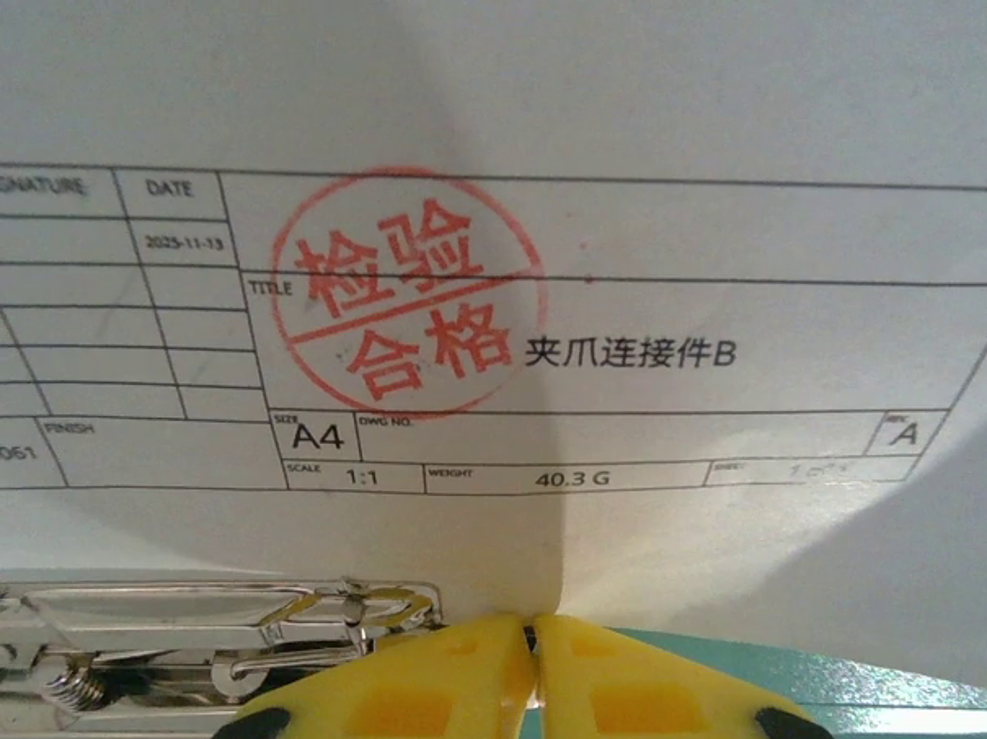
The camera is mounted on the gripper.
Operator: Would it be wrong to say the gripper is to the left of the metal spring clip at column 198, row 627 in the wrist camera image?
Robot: yes
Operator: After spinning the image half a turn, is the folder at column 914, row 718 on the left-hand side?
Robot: yes
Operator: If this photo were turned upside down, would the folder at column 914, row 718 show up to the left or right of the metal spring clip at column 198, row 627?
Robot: left
